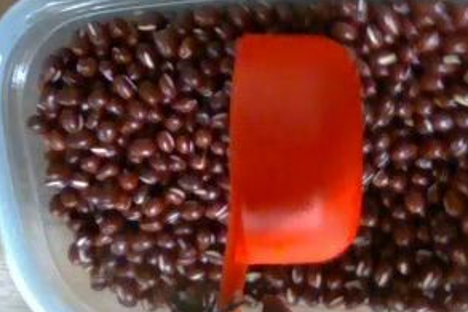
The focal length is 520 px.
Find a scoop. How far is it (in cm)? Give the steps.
Pixel: (296, 100)
Endpoints: (289, 262), (302, 35)
Size in pixels = sqrt((302 - 289)^2 + (262 - 35)^2) = 227 px
Actual size: about 5.6 cm
Depth = focal length * actual size / size in pixels = 520 * 5.6 / 227 = 12.8 cm
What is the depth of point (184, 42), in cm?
15.0
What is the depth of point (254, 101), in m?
0.122
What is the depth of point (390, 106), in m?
0.145
